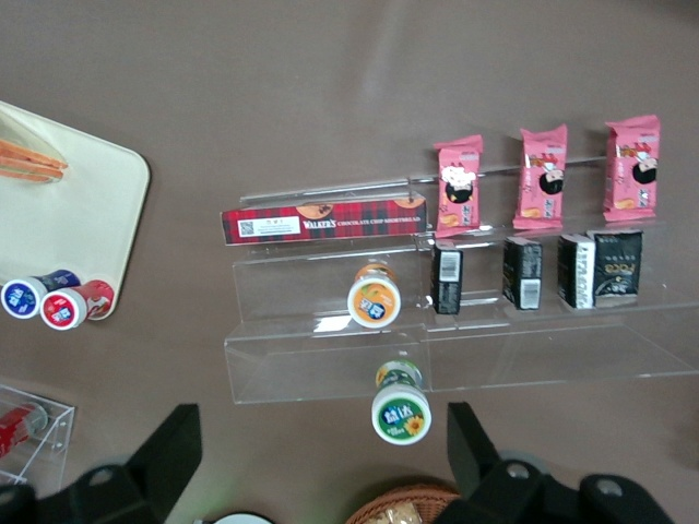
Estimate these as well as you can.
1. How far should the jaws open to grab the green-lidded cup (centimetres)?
About 5.1 centimetres
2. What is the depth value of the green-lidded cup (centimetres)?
About 39.0 centimetres
